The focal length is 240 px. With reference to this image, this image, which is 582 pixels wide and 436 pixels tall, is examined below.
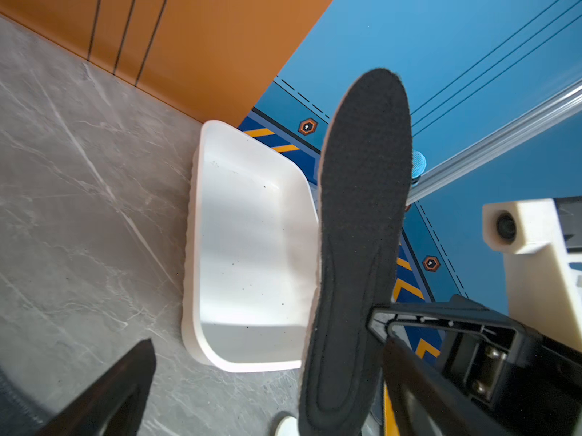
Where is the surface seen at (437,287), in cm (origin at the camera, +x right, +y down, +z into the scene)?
(40.5, 18.3, 72.4)

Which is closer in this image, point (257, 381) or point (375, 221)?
point (375, 221)

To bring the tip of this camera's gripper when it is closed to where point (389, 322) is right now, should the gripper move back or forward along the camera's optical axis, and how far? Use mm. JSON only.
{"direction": "forward", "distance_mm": 71}

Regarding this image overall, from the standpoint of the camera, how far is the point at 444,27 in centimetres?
45.2

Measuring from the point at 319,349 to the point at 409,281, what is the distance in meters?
0.725

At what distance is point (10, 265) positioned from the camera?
8.03 inches

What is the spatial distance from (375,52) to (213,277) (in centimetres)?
47.1

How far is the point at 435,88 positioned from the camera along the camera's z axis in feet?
1.798

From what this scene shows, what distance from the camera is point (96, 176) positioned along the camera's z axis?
0.959ft

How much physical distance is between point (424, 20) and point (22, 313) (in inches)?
25.95

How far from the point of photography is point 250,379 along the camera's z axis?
1.043ft

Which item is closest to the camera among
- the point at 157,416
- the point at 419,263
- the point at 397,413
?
the point at 397,413

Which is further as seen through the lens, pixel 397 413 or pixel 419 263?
pixel 419 263

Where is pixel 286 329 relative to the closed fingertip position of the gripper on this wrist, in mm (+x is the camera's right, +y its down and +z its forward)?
(-2, 116, 294)

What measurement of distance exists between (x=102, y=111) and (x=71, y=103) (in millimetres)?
36

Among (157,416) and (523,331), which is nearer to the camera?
(523,331)

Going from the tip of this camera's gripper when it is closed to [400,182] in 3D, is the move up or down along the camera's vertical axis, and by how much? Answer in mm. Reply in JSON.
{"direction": "up", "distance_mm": 72}

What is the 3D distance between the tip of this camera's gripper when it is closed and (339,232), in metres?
0.078

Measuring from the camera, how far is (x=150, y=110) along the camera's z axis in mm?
400

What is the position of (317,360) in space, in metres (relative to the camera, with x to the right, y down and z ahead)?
(0.015, 0.079, 0.148)

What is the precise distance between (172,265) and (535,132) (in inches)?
34.51

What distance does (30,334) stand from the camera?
19.5cm

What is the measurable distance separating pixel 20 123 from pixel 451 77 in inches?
28.55

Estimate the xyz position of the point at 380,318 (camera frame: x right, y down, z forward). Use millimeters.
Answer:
(58, 62, 168)

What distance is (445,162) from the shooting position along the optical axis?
0.751m

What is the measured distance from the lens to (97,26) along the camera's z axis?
345 mm

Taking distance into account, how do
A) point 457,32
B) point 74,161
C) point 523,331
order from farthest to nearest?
point 457,32 → point 74,161 → point 523,331
